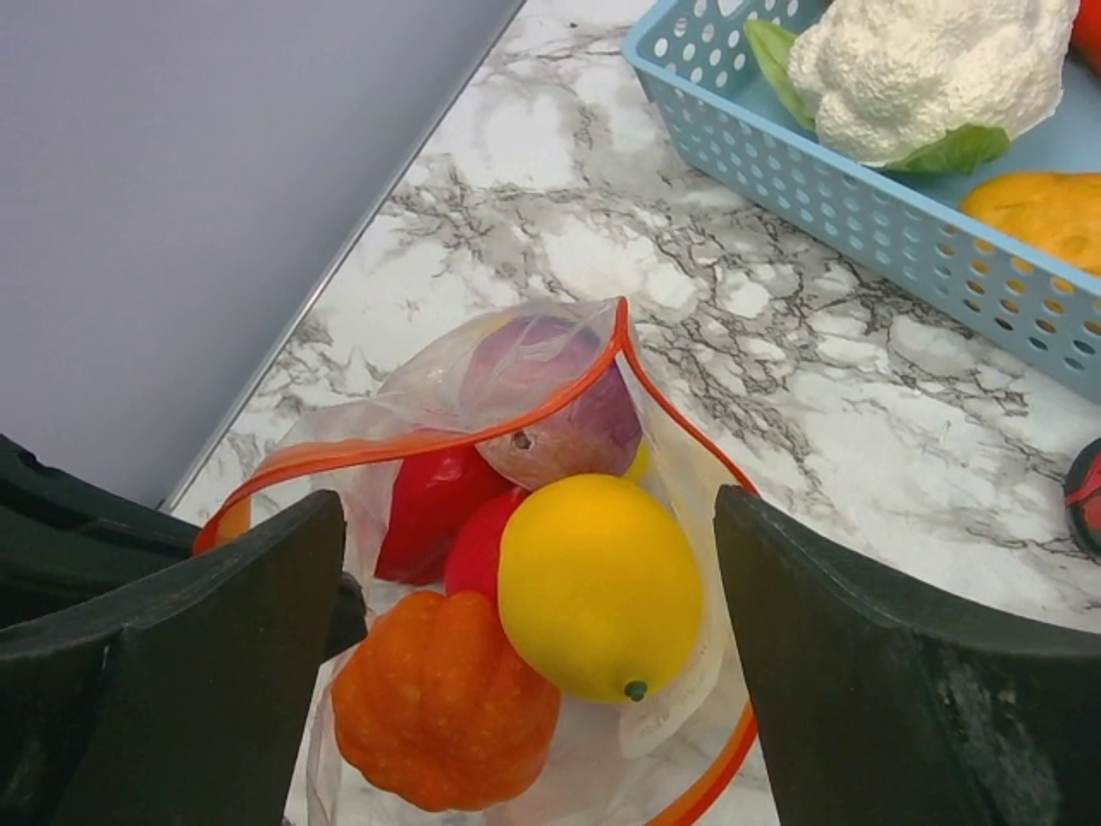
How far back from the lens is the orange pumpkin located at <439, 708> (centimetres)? ~21.9cm.
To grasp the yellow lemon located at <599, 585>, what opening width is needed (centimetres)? ~6.3cm.
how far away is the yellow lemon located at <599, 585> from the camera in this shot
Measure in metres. ~0.197m.
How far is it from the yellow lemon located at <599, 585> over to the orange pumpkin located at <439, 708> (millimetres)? ~71mm.
